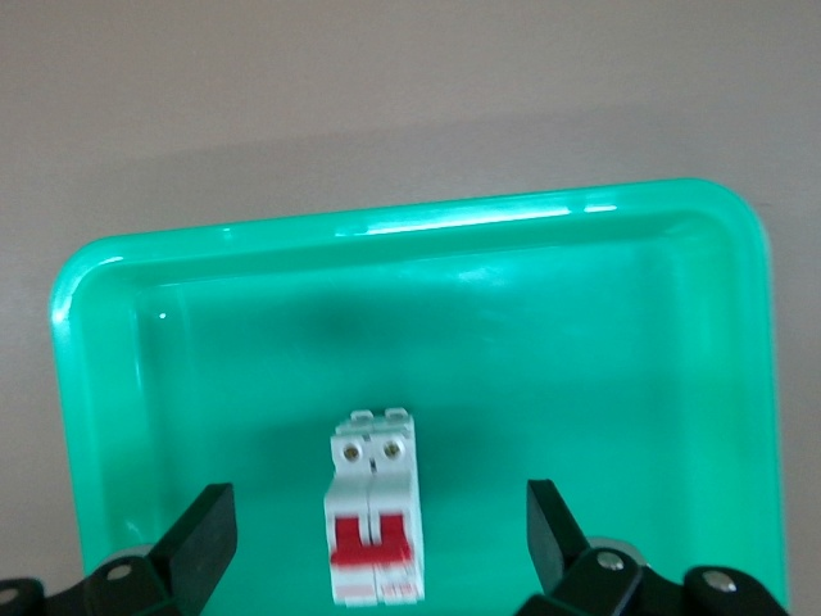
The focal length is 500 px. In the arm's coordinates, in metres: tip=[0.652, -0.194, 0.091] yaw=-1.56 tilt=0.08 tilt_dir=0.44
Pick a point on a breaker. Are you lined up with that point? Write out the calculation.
Breaker: at (372, 499)
Spot straight below the gripper: (392, 437)
Gap right in the picture ≈ -0.007 m
Gap up in the picture ≈ -0.019 m
Picture right, in the arm's axes = (cos(yaw), sin(yaw)) = (cos(-1.56), sin(-1.56)) = (0.011, -1.000)
Picture up, in the arm's axes = (-sin(yaw), cos(yaw)) = (1.000, 0.011)
Move = gap right * picture right + gap up * picture up = -0.007 * (0.011, -1.000) + (-0.019) * (1.000, 0.011) = (-0.019, 0.007) m
Target = tip + move = (0.652, -0.194) + (-0.019, 0.007) = (0.633, -0.187) m
Length of the move = sqrt((-0.019)^2 + 0.007^2) = 0.02025 m
Lined up (within 0.02 m)? 0.02025 >= 0.02, so no
